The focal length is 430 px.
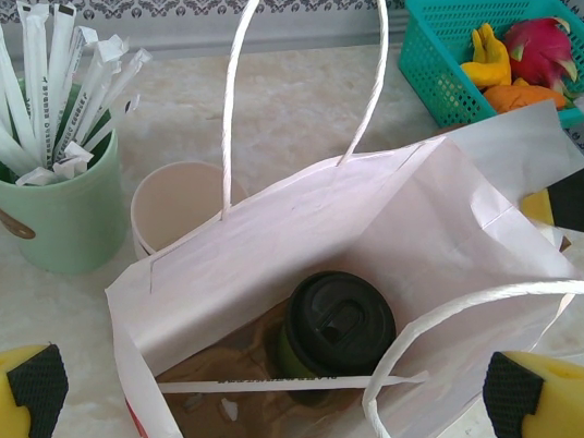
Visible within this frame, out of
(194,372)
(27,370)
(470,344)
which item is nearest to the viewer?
(27,370)

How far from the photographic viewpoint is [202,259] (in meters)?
0.219

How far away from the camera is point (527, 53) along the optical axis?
71.6 cm

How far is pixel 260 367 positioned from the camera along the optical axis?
0.388 metres

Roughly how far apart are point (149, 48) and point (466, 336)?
0.546 m

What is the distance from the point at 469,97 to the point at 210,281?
0.468 metres

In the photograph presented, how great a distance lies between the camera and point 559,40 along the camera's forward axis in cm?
70.2

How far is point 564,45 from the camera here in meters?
0.704

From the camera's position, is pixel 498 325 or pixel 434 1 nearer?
pixel 498 325

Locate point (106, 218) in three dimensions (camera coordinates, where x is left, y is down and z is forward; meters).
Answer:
(0.163, -0.001, 0.368)

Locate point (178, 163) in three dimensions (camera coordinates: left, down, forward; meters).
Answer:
(0.086, -0.042, 0.320)

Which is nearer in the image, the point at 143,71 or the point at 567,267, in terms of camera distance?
the point at 567,267

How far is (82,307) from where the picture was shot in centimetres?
39.7

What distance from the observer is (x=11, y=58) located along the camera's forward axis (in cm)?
52.5

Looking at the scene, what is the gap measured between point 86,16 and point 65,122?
26.1 cm

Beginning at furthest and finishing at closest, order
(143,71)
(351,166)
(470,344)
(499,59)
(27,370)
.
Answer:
(499,59)
(143,71)
(470,344)
(351,166)
(27,370)

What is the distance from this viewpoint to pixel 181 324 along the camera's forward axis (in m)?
0.285

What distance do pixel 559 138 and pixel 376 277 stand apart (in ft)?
0.853

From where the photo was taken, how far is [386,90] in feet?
2.225

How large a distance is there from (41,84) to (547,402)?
0.363 metres

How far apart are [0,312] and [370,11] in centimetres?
68.4

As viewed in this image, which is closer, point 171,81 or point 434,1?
point 171,81

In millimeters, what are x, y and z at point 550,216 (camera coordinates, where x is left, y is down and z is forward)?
(-233, -3, 395)
